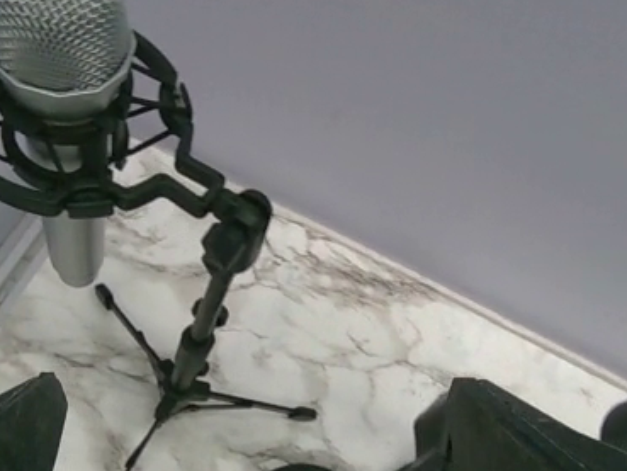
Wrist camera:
The microphone located at (55, 16) would vanish from the frame earliest under a pan in which direction, left or right?
Answer:
Right
With col = 1 - int(2 * x / width), which index would the microphone located at (55, 16) get, column 1 or column 0?
Answer:
Column 1
Which vertical rule-of-thirds line is the slim tripod stand located at (189, 359) farther from: right or left?
Answer:
Right
